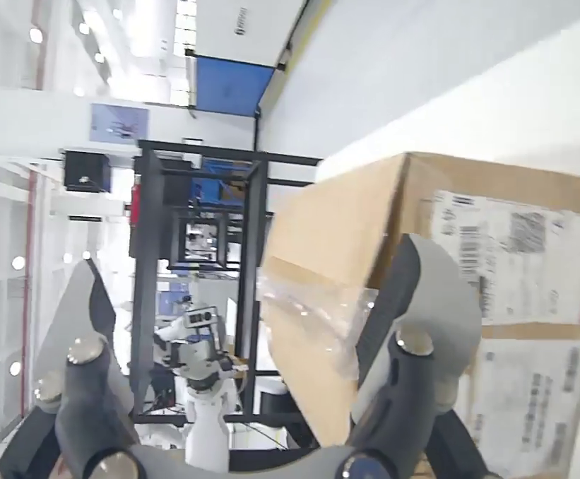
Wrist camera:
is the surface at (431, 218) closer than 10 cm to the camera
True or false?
false
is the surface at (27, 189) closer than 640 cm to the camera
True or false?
true
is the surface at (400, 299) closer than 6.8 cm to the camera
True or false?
false
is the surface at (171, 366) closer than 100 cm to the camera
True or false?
true
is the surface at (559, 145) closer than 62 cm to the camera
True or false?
true
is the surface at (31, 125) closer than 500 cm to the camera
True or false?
true
